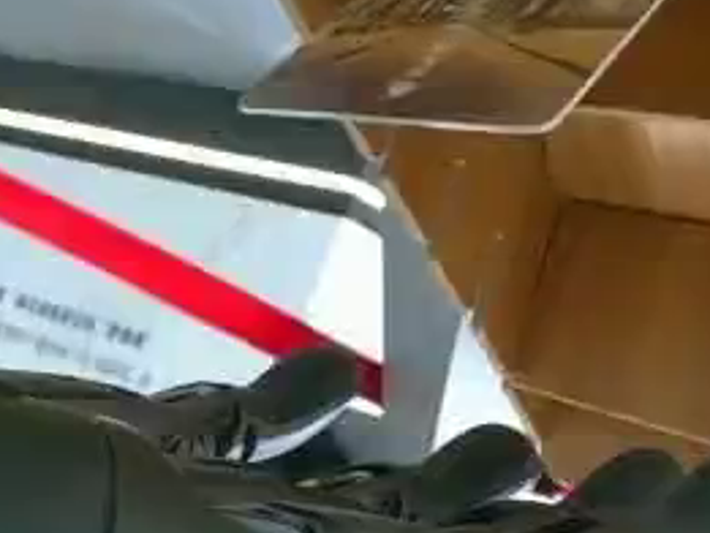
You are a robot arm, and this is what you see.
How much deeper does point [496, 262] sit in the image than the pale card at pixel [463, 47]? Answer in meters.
0.118 m
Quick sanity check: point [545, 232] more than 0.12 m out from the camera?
Yes
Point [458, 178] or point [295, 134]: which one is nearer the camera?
Point [458, 178]
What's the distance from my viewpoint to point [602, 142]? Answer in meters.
0.277 m
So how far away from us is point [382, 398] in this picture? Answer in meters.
1.335 m
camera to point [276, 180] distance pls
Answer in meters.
3.563 m
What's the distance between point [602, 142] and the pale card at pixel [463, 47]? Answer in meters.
0.120 m
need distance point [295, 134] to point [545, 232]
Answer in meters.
3.312 m
